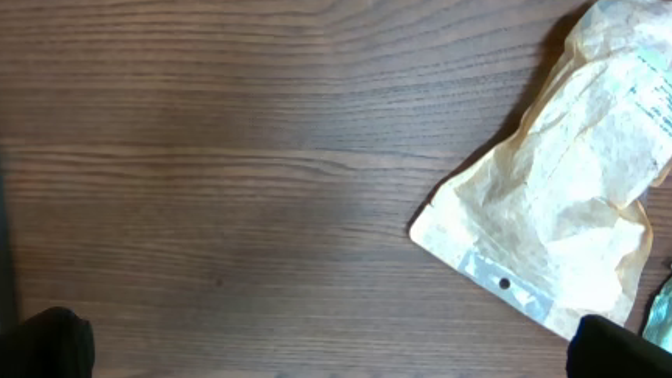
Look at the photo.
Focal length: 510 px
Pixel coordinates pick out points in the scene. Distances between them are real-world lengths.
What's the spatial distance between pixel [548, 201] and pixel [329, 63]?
17.5 cm.
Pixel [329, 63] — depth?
35.6 cm.
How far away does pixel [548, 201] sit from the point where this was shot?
33.4 cm.
